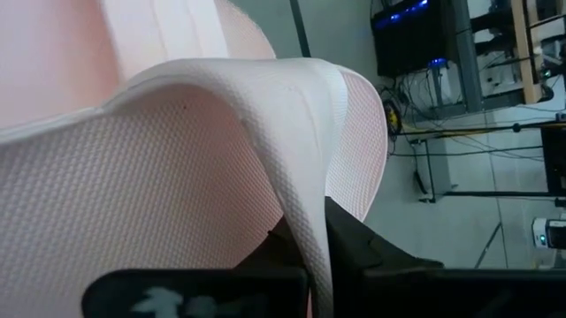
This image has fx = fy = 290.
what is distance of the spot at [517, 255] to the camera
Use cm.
376.9
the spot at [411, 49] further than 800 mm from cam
Yes
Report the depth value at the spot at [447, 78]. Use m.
2.305
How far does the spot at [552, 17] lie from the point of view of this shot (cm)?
180.9
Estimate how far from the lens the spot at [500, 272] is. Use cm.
3.5
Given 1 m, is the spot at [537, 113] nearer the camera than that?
No
